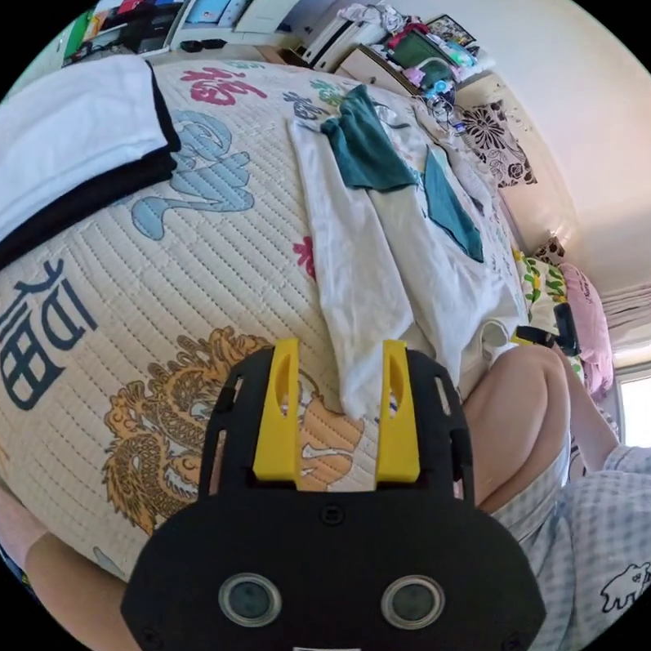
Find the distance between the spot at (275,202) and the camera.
The spot at (275,202) appears at a camera distance of 19.1 centimetres.
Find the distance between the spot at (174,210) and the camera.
The spot at (174,210) appears at a camera distance of 14.4 centimetres.
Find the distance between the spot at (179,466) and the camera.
The spot at (179,466) appears at a camera distance of 11.2 centimetres.
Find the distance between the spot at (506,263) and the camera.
The spot at (506,263) appears at a camera distance of 76.2 centimetres.
